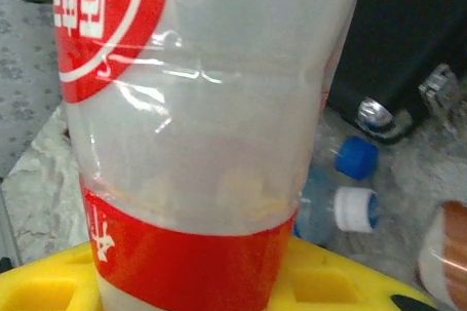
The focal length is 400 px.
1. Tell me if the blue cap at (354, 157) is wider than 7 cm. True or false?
False.
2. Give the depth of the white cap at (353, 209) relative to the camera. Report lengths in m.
Roughly 0.272 m.
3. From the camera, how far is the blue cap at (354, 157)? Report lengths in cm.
It's 29.9 cm away.
